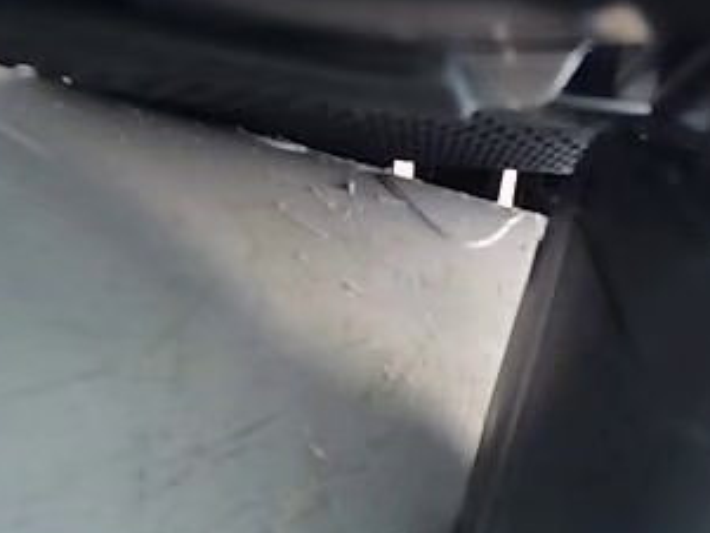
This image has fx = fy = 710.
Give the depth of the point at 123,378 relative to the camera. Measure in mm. 75
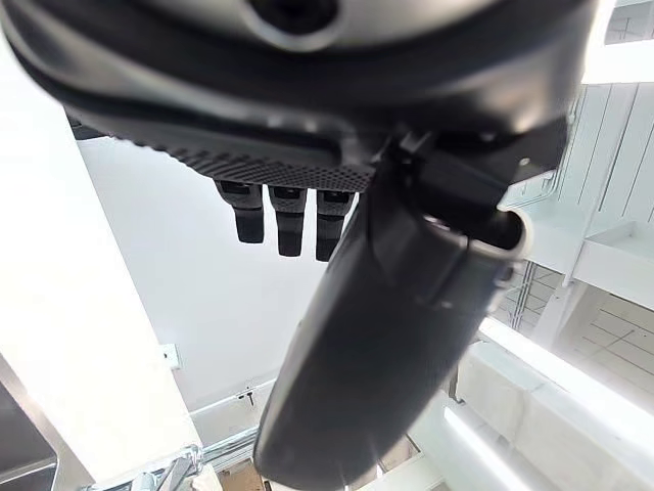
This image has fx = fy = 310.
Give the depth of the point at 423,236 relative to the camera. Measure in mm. 52
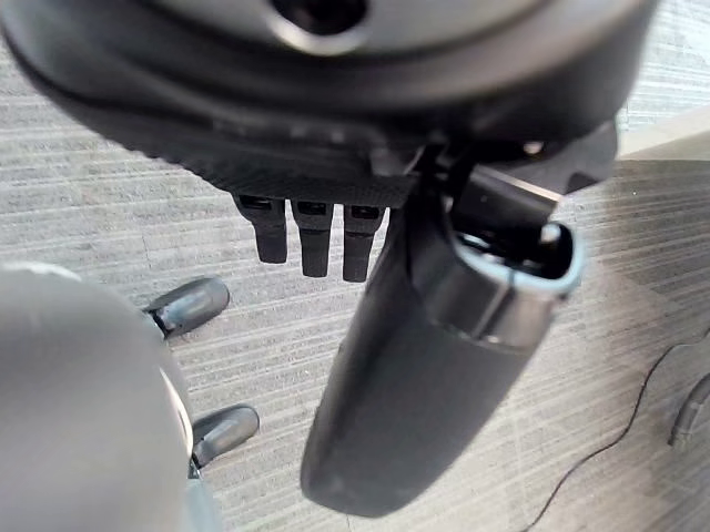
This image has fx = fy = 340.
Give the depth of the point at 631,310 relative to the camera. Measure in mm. 1011
